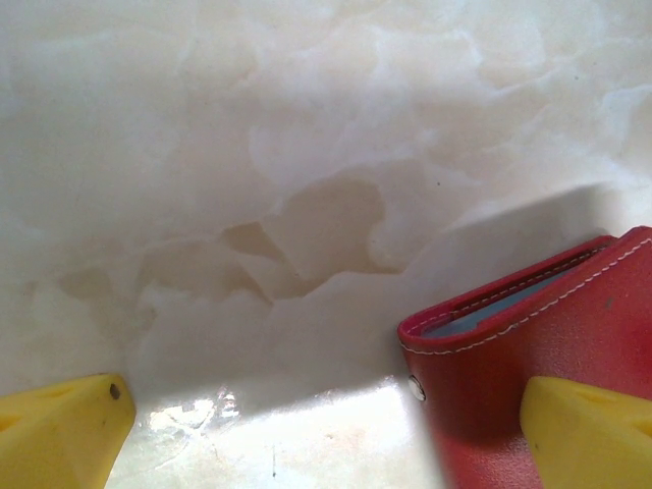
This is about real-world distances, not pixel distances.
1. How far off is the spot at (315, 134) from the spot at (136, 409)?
around 7.8 cm
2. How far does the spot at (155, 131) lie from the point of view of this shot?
around 8.6 cm
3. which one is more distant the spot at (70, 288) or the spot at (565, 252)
the spot at (565, 252)
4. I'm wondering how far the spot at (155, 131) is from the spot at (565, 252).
around 11.3 cm
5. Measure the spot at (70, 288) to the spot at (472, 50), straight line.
around 11.1 cm
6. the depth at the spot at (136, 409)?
around 9.5 cm
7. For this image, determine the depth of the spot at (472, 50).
around 10.0 cm
